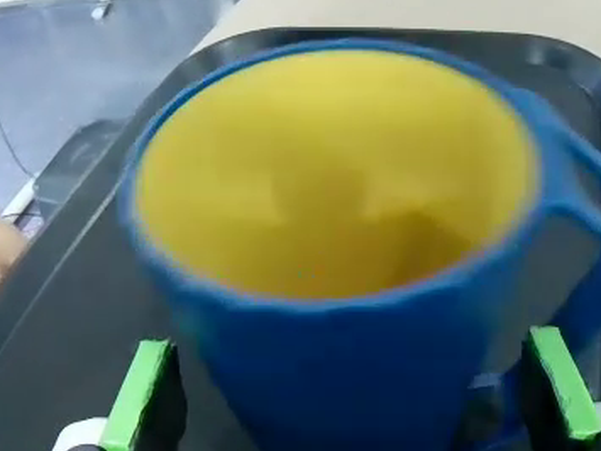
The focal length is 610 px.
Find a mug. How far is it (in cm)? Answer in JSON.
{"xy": [339, 202], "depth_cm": 15.0}
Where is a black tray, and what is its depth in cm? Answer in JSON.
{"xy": [38, 365], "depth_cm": 22.5}
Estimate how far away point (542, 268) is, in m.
0.233
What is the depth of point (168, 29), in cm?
252.6
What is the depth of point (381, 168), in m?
0.145
